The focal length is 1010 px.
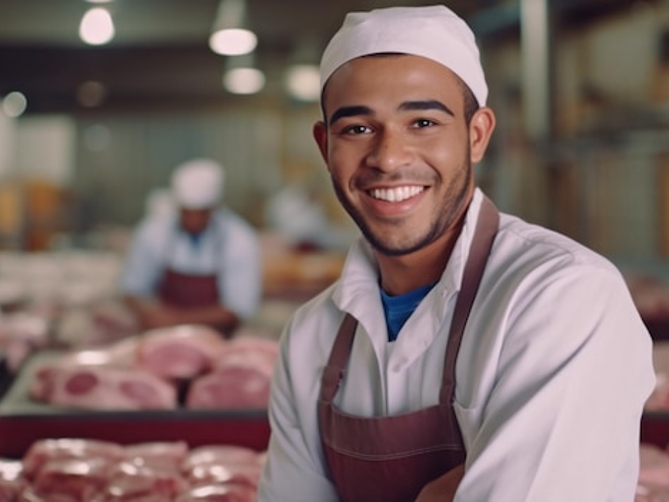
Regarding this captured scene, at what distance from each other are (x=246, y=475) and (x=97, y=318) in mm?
3046

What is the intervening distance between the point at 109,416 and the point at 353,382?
1458 mm

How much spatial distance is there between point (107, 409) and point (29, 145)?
1239 centimetres

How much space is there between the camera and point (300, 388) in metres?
2.11

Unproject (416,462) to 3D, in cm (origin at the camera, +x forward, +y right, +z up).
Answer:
(188, 15, -39)

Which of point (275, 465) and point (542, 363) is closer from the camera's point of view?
point (542, 363)

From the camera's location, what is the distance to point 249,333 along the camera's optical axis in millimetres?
5131

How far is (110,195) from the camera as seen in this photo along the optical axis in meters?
16.2

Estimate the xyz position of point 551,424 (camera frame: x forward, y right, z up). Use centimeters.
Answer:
(157, 34, -27)

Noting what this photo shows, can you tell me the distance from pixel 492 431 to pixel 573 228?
7.78m

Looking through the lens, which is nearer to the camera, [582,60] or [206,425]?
[206,425]

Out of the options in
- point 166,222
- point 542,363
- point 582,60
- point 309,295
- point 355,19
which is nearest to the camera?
point 542,363

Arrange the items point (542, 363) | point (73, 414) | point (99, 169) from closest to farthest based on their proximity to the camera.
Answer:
point (542, 363) < point (73, 414) < point (99, 169)

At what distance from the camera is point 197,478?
111 inches

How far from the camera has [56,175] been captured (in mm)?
14487

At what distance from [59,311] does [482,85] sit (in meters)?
4.80

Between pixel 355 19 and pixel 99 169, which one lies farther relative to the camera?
pixel 99 169

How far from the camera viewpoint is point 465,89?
187 cm

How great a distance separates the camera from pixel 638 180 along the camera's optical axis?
26.6ft

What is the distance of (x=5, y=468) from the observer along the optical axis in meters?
2.96

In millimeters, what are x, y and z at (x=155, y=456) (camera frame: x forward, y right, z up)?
(3014, -540, -620)

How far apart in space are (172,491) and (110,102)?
39.2ft

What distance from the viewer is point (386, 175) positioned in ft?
5.90
